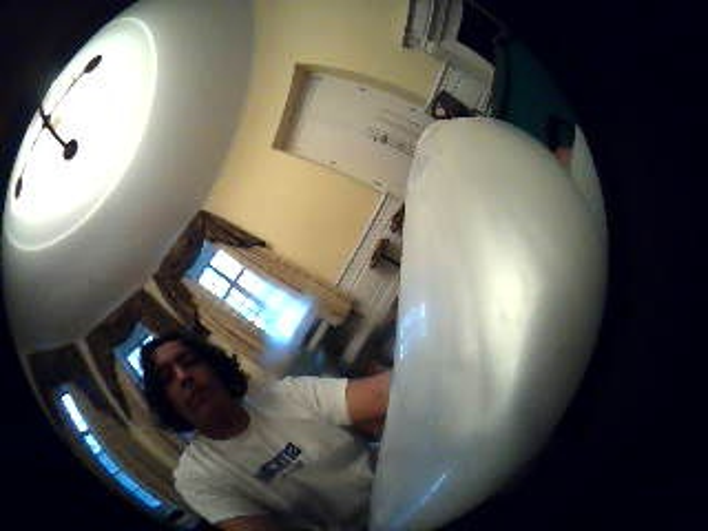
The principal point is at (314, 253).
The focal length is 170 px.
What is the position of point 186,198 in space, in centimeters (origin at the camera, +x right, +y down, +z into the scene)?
(-210.7, -92.9, 234.4)

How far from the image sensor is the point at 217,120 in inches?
83.56

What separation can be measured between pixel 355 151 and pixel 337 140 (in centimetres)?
30.9

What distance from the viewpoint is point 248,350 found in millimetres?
1967

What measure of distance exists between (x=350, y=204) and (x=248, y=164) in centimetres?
177.8

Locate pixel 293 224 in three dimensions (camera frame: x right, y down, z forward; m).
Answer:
(-0.298, -0.421, 2.421)

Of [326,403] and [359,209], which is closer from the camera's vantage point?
[326,403]

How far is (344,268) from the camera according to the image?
2303 mm

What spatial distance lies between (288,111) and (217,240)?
2305 millimetres

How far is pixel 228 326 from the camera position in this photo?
2025mm

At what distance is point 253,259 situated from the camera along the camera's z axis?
2.340 m

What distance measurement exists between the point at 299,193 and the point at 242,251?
1.182m

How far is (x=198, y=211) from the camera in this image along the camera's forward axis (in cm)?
264.1

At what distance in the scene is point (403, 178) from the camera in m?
2.040

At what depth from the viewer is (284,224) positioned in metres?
2.445

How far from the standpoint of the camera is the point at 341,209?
229.0 centimetres

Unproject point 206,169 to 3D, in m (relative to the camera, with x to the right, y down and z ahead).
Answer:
(-1.833, -1.453, 2.436)

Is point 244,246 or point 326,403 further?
point 244,246

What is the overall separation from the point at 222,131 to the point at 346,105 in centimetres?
207.0

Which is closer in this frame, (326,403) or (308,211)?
(326,403)

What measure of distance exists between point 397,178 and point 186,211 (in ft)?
10.912
